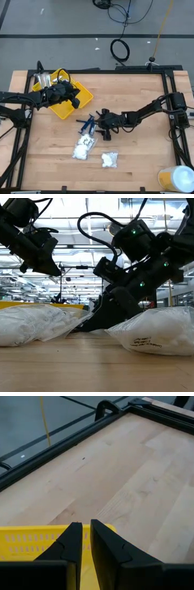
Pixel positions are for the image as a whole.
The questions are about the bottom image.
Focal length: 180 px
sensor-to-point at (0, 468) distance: 56.8 inches.
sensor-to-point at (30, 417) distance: 87.8 inches.
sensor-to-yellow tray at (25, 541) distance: 8.2 inches.
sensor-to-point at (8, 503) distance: 11.0 inches.
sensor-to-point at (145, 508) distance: 12.8 inches.
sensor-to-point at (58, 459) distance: 15.0 inches.
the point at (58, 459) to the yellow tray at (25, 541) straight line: 8.7 inches.
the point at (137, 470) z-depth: 15.5 inches.
